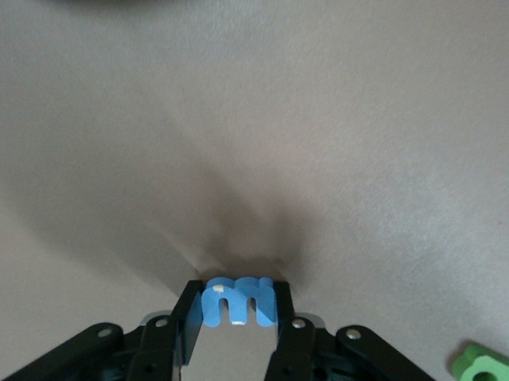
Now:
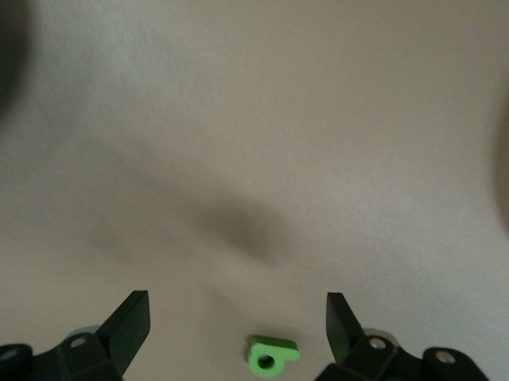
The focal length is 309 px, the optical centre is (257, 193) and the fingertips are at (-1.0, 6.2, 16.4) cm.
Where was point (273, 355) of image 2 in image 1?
[499, 375]
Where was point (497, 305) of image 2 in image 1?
out of view
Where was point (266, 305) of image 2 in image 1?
out of view
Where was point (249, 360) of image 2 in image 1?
[461, 373]
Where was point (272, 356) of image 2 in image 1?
[496, 376]
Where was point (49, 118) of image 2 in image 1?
out of view
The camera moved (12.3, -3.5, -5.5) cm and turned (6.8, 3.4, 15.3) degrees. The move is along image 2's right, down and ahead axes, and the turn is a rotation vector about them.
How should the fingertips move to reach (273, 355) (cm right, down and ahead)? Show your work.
Same point in image 1: (499, 375)
Lens distortion: small
Corrected for the turn = (499, 375) rotated by (-6.8, -3.4, -15.3) degrees = (529, 345)
Disparity in x = 529 − 273 = 256 px
Pixels from centre = 529 − 257 = 272 px
Depth = (focal length × move right − pixels from centre × move ahead) / disparity = (309 × 12.3 − 272 × (-5.5)) / 256 = (3800.7 − (-1496)) / 256 = 5296.7 / 256 = 20.7 cm
Right of the camera = (x − centre x) × depth / focal length = (273 − 257) × 20.7 / 309 = 1.1 cm
Down from the camera = (y − centre y) × depth / focal length = (355 − 193) × 20.7 / 309 = 10.9 cm
From the fingertips = (right, down, depth) − fingertips = (1.1, 10.9, 20.7) − (-1.0, 6.2, 16.4) = (2.1, 4.7, 4.3) cm
Between the fingers? no
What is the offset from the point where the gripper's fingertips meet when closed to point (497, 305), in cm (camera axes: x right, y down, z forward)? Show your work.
Same point in image 1: out of view, so can't triangulate
Estimated depth ≈ 21.0 cm
Right of the camera ≈ 16.5 cm
Down from the camera ≈ 7.7 cm
From the fingertips = (right, down, depth) − fingertips = (16.5, 7.7, 21.0) − (-1.0, 6.2, 16.4) = (17.5, 1.5, 4.6) cm
Between the fingers? no
